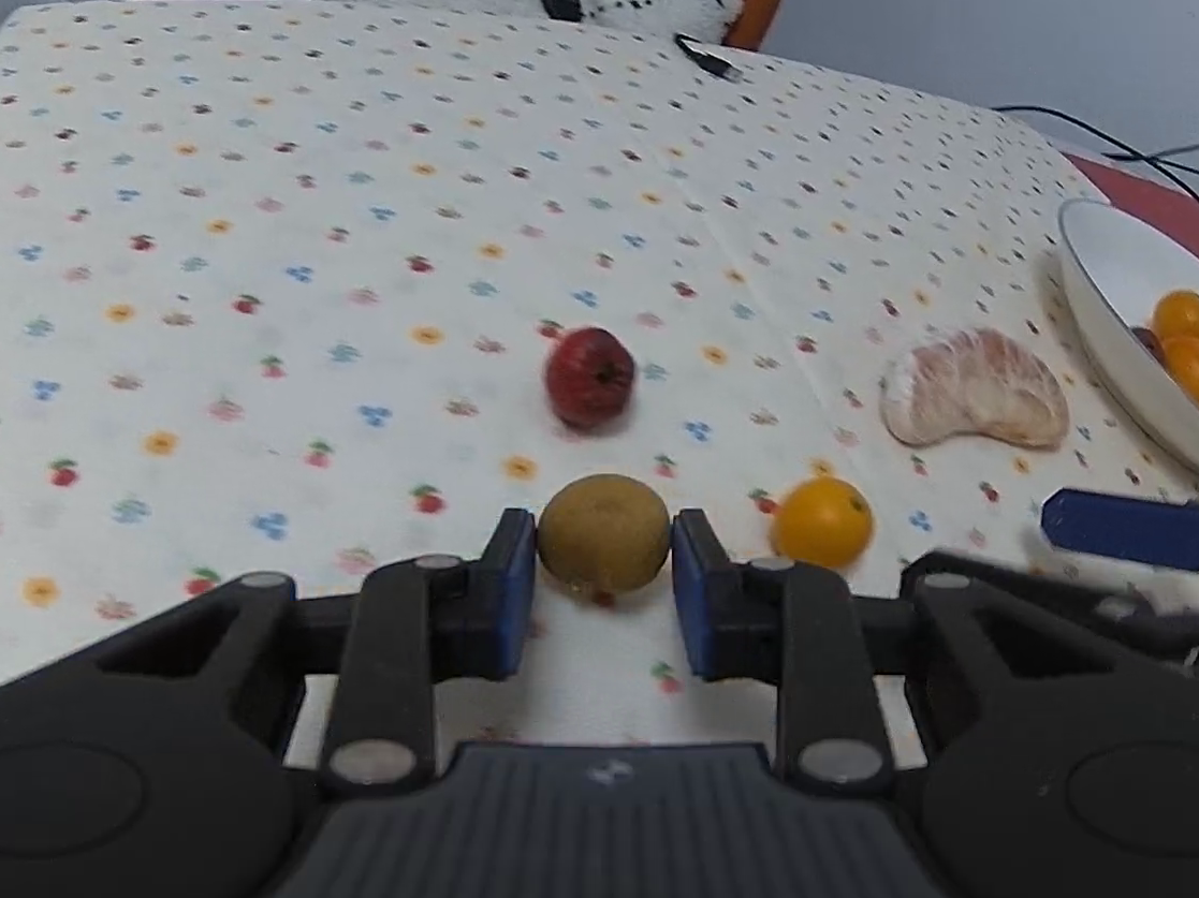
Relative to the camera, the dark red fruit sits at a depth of 20.3 centimeters.
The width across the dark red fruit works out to 2.4 centimeters.
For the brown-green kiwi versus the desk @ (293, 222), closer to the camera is the brown-green kiwi.
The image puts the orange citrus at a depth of 18.7 centimeters.
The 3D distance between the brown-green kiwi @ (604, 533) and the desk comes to 15.5 centimeters.
